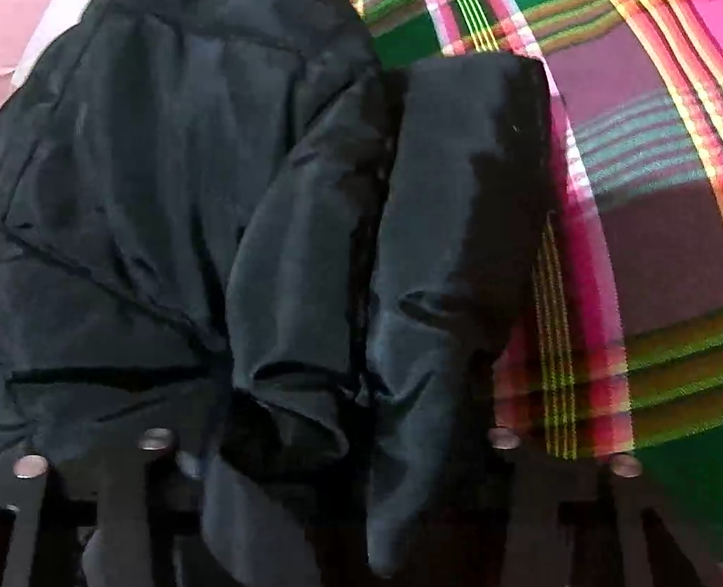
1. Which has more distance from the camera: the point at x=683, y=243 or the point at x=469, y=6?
the point at x=469, y=6
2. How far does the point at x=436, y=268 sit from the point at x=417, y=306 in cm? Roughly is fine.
1 cm
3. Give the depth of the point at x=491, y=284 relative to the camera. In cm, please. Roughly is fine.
10 cm
